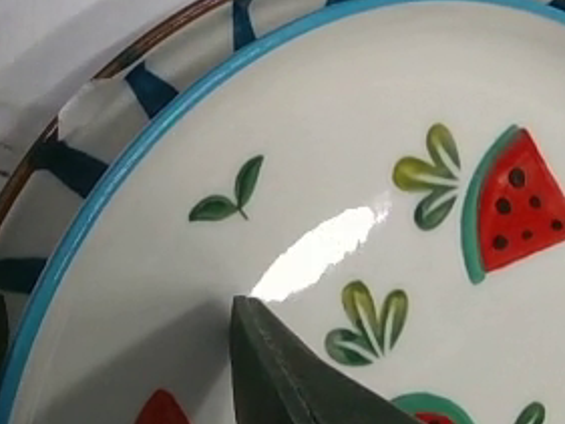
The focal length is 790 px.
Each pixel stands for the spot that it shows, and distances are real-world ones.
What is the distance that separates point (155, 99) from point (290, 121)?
2.6cm

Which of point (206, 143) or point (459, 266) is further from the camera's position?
point (459, 266)

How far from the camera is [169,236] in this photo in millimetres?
141

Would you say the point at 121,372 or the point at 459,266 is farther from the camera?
the point at 459,266

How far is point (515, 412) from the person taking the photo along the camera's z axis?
190 mm

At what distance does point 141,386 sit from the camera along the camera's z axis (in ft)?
0.465

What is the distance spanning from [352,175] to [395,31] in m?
0.029

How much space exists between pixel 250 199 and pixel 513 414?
3.38 inches

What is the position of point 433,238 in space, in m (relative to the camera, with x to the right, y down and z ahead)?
(0.031, 0.006, 0.173)

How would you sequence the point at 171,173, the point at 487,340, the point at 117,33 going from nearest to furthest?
the point at 171,173
the point at 117,33
the point at 487,340

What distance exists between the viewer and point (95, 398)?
0.136 m

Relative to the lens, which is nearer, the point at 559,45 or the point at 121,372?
the point at 121,372

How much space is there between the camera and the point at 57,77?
0.156 metres

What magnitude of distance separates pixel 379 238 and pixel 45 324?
7.2 cm

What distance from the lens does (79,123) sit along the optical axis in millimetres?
140

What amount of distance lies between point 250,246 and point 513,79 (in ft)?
0.217

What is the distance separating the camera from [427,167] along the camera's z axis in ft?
0.554

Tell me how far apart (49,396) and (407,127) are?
0.285 ft

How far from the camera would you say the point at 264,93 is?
0.145 metres

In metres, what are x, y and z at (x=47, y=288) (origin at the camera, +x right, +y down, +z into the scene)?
(-0.038, 0.012, 0.124)

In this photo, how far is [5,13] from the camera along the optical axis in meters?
0.149

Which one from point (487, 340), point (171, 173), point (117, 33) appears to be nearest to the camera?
point (171, 173)

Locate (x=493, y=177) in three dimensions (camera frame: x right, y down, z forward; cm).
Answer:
(4.4, -0.7, 17.7)
